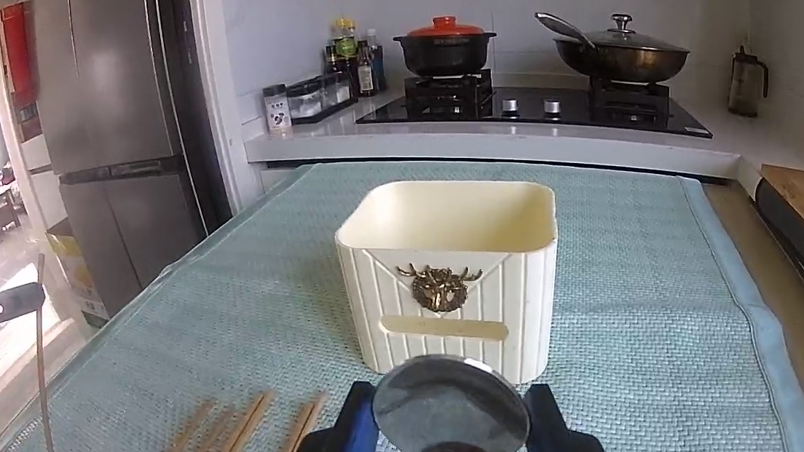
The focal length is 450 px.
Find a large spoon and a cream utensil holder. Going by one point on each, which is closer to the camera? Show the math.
Large spoon: pixel (451, 412), depth ~ 10.7 cm
Cream utensil holder: pixel (456, 272), depth ~ 30.0 cm
Comparison: 10.7 < 30.0
Closer: large spoon
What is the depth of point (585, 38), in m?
0.76
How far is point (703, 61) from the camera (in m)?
1.04
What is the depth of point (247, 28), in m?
0.84
